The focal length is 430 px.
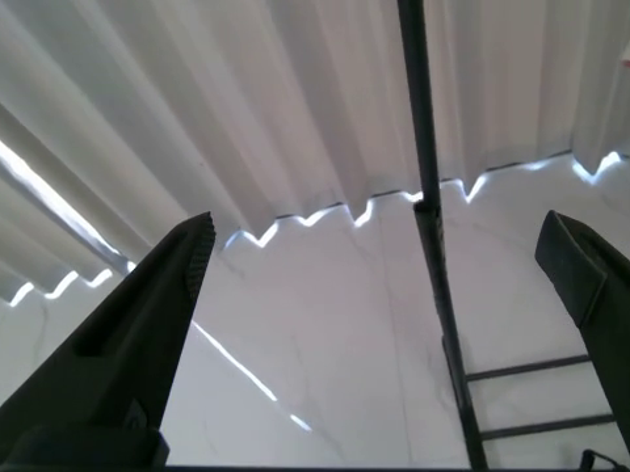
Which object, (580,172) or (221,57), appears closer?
(221,57)

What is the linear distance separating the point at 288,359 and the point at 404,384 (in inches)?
14.20

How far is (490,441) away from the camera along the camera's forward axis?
101.1 centimetres

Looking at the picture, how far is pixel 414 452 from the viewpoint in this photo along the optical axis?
1.052m

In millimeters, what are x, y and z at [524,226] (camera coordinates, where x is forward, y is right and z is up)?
(1333, 673, 32)

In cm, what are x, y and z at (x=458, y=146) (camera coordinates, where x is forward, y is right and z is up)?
(136.2, 46.7, 29.2)

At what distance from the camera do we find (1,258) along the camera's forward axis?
162.9cm

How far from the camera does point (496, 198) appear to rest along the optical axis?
4.667 feet

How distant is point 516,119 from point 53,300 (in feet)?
6.001

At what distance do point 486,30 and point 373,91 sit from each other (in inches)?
13.09

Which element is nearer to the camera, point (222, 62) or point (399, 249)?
point (222, 62)

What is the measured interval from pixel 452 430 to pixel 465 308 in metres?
0.344

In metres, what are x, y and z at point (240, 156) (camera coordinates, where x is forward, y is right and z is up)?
(1.394, -0.235, 0.255)

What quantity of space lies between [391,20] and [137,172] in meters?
0.874

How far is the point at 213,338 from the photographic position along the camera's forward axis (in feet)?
4.694

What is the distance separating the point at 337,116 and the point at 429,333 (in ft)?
2.285

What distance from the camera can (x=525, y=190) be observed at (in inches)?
55.51

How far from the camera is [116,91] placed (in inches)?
45.93

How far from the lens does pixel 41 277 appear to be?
5.679ft

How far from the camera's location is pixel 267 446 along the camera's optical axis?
1177 mm

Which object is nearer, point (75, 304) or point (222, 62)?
point (222, 62)
